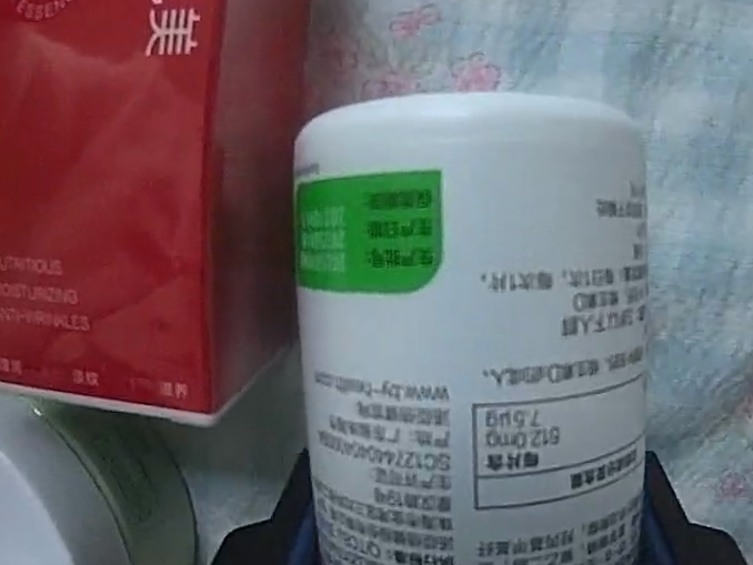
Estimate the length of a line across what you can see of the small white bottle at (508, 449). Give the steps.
Actual size ≈ 4.4 cm
Endpoints: (312, 454), (645, 447)
Size in pixels = √((645 − 312)² + (454 − 447)²) = 333 px
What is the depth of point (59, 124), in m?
0.078
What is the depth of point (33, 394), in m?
0.086
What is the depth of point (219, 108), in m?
0.079
